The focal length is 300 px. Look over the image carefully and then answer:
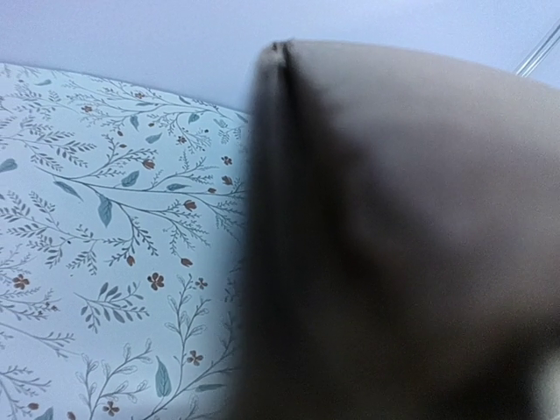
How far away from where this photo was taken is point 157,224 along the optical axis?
29.5 centimetres

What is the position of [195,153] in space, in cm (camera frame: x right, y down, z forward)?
(-11.4, -7.6, 39.0)

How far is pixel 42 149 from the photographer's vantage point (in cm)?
25.9

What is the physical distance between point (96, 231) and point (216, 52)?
324 millimetres

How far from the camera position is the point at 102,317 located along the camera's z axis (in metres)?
0.21

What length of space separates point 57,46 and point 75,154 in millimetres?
205

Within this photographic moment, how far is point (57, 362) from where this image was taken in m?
0.17

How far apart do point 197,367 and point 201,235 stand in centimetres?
14.2

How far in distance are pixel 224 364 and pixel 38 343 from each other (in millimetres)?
163

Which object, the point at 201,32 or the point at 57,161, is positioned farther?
the point at 201,32

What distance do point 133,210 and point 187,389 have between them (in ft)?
0.61

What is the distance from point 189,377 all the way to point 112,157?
0.834 ft

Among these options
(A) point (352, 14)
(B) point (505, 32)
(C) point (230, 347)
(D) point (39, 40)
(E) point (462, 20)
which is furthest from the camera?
(B) point (505, 32)

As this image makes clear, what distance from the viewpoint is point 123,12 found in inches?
12.39

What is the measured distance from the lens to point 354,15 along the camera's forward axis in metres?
0.41

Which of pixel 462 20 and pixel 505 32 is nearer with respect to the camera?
pixel 462 20

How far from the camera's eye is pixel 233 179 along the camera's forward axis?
39.9cm

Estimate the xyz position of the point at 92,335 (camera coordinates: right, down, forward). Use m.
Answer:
(-0.152, 0.103, 0.196)

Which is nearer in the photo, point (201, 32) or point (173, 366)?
point (173, 366)

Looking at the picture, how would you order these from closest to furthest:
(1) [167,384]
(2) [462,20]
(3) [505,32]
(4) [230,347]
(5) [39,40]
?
(1) [167,384]
(4) [230,347]
(5) [39,40]
(2) [462,20]
(3) [505,32]

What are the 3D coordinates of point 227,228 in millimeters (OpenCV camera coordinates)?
(-61, 21, 343)

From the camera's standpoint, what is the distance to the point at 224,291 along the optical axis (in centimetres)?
29.2

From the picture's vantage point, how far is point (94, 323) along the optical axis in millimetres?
203
